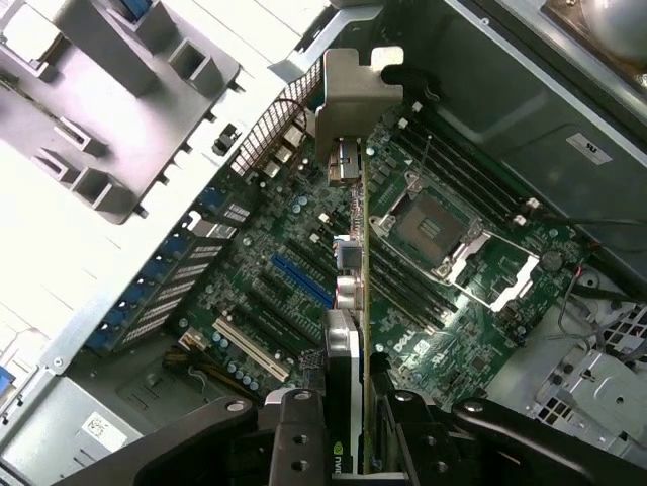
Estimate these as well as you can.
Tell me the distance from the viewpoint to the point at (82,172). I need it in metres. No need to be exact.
roughly 0.36 m
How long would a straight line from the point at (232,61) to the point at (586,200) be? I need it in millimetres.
roughly 357 mm
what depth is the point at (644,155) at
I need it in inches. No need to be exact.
roughly 10 in
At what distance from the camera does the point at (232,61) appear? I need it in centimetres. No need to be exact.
roughly 40 cm
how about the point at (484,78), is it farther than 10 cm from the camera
yes
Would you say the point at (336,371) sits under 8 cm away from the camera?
no
